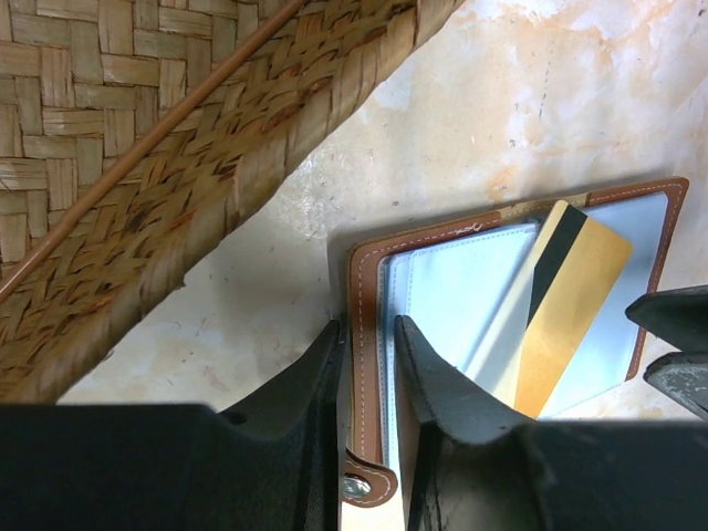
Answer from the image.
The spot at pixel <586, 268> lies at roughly 18.4 centimetres from the camera.
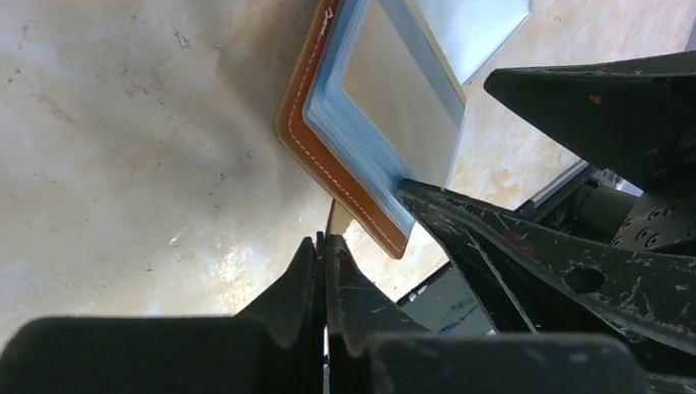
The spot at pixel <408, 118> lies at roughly 16.9 centimetres from the camera.
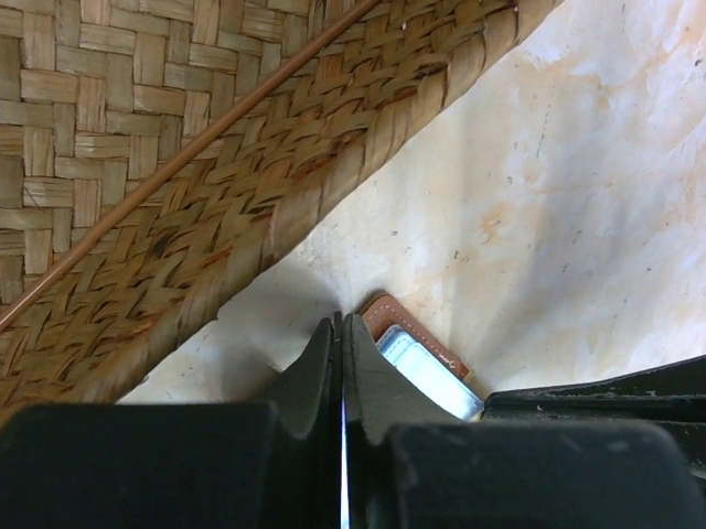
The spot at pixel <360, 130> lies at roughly 7.1 centimetres from the camera.
